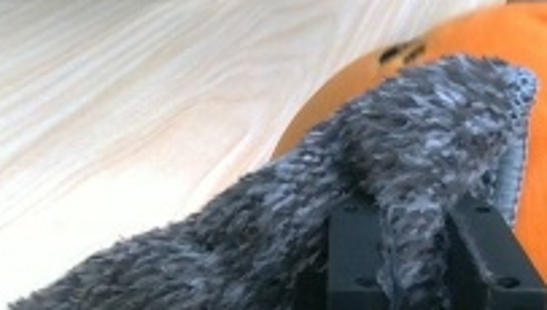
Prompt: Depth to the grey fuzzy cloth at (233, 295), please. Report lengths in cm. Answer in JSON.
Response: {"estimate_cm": 10.2}

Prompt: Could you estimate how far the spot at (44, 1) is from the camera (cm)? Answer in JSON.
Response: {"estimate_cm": 30.0}

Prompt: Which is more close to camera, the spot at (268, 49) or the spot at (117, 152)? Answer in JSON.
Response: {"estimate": "spot at (117, 152)"}

